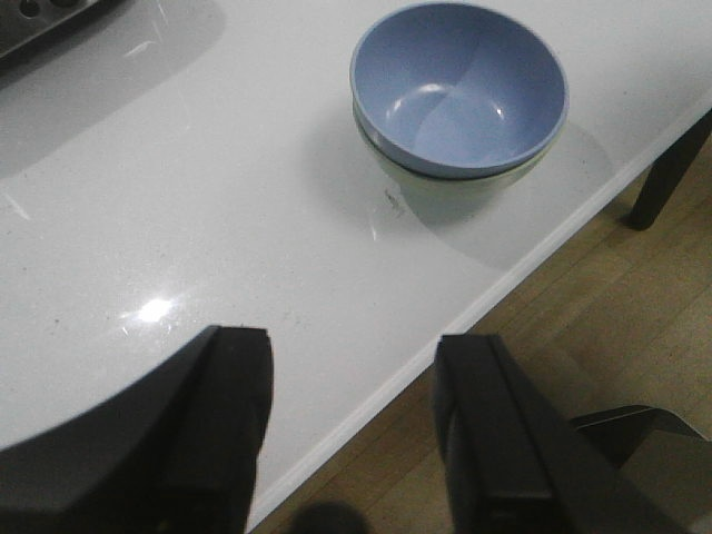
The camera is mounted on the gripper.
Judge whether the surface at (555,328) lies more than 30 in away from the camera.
yep

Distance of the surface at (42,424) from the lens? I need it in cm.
32.9

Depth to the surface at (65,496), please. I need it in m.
0.062

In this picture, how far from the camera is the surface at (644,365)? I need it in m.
1.054

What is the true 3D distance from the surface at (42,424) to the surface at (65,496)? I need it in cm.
31.8

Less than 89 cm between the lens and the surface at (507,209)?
yep

